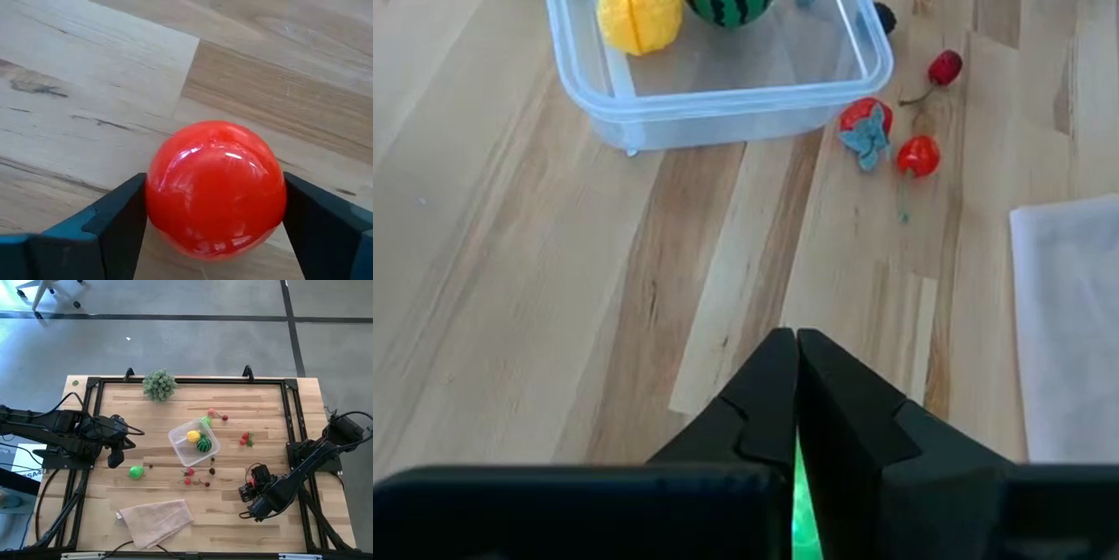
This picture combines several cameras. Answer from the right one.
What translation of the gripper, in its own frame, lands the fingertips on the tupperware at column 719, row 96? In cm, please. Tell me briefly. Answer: 2.8 cm to the left, 4.1 cm up and 17.4 cm forward.
